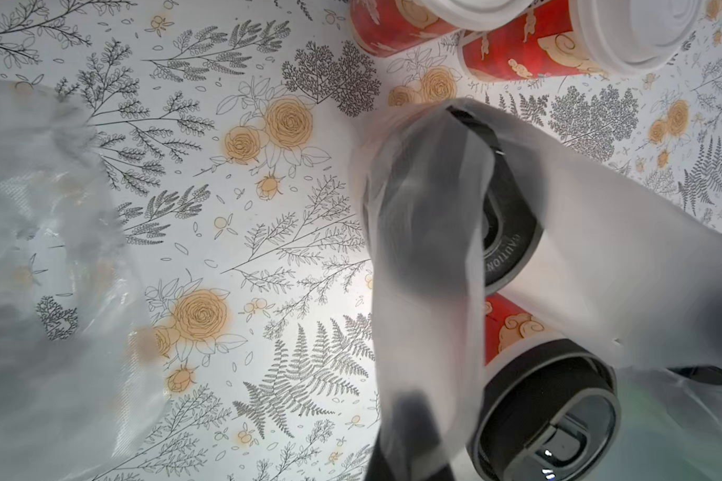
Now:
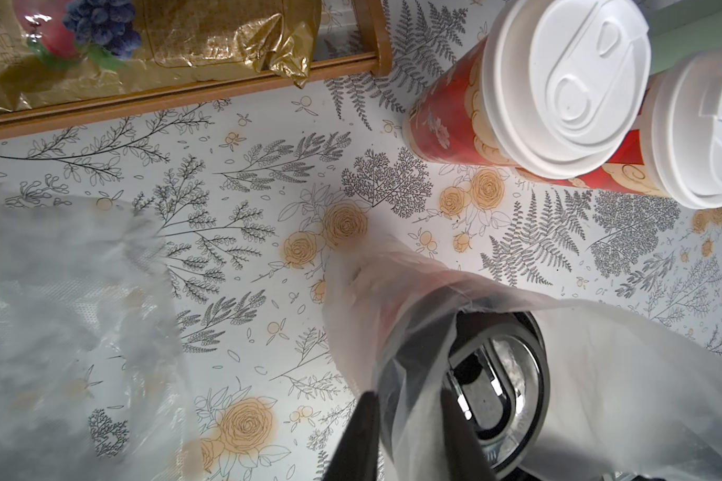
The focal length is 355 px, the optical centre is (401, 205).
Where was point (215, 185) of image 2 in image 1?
[144, 73]
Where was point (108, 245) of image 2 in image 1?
[34, 132]
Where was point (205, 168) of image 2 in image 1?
[132, 54]
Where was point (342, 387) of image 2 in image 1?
[296, 282]
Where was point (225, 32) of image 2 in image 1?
out of view
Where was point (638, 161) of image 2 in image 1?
[568, 27]
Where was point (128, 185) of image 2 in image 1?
[48, 69]
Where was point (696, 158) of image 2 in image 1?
[617, 12]
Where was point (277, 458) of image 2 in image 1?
[234, 346]
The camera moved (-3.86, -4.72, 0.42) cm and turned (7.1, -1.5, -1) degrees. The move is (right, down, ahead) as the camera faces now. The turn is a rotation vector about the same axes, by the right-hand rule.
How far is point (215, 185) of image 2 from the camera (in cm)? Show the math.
Same point in image 1: (144, 73)
Lens distortion: small, but non-square pixels can throw off triangulation
Depth: about 27.5 cm
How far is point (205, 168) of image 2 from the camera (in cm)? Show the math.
Same point in image 1: (132, 54)
Lens distortion: small, but non-square pixels can throw off triangulation
Depth: about 27.2 cm
